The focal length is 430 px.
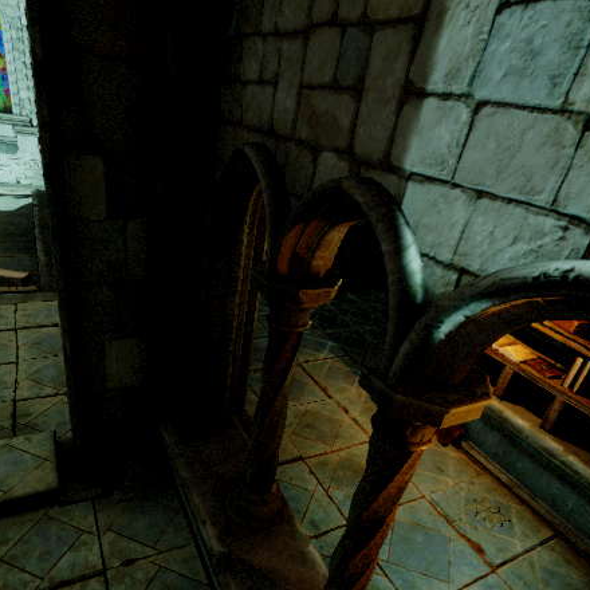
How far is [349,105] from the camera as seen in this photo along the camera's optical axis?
1.84 m

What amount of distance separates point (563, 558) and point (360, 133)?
455 cm

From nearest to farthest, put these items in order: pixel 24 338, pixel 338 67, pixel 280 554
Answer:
pixel 338 67 < pixel 280 554 < pixel 24 338

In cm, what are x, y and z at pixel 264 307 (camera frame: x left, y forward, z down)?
(61, 840, 29)

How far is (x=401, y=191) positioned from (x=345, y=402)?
4553 mm

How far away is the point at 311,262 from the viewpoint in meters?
2.16

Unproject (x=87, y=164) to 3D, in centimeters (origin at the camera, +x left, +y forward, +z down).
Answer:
(137, 287, -84)

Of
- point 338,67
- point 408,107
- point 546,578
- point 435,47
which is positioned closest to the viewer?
point 435,47

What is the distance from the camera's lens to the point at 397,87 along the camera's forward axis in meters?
1.61

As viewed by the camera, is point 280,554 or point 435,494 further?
point 435,494

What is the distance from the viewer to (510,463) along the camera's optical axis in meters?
4.85

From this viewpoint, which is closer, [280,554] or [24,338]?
[280,554]

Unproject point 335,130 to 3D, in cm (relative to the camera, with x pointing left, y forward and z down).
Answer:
(-17, 193, -68)

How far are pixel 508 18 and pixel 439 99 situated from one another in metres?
0.26

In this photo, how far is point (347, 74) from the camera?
1840 mm

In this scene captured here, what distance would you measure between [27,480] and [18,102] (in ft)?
64.4

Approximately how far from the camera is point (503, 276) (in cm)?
113

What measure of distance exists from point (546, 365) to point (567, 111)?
4.28 m

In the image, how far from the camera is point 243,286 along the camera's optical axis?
328cm

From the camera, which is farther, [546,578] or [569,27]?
[546,578]

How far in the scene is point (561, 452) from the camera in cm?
424

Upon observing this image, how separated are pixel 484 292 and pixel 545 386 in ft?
13.2

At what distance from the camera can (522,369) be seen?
4.70 metres
